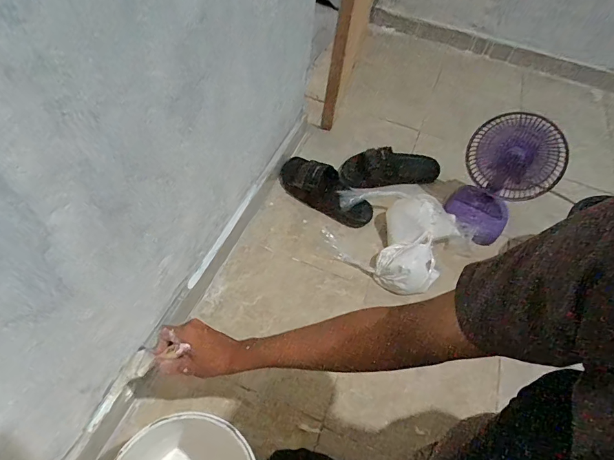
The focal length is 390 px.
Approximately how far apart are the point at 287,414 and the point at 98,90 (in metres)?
0.58

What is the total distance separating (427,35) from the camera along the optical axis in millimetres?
1701

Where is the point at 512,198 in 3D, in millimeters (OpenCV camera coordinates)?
(476, -73, 914)

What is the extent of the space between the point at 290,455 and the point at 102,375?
1.062 ft

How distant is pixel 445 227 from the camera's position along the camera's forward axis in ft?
2.99

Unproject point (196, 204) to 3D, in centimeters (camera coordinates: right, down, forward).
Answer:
(-18.9, -4.4, 67.4)

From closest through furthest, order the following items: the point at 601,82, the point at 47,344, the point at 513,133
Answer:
1. the point at 47,344
2. the point at 513,133
3. the point at 601,82

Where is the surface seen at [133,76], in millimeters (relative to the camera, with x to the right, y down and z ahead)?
(-182, -162, 415)

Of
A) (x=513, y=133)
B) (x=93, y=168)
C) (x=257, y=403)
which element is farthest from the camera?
(x=513, y=133)

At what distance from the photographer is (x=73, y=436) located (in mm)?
564

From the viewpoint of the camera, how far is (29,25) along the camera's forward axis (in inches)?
11.63

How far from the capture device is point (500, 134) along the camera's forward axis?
0.87 metres

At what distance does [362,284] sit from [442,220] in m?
0.24

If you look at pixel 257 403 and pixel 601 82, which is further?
pixel 601 82

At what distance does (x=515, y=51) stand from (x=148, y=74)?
1453 mm

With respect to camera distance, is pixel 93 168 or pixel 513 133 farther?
pixel 513 133

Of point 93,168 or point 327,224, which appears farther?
point 327,224

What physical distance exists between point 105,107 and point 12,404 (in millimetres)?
337

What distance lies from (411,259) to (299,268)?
0.804 ft

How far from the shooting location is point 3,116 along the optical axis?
0.988 feet

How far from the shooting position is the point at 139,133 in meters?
0.46

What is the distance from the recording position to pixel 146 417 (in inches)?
26.50

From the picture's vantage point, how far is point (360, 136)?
4.011 feet
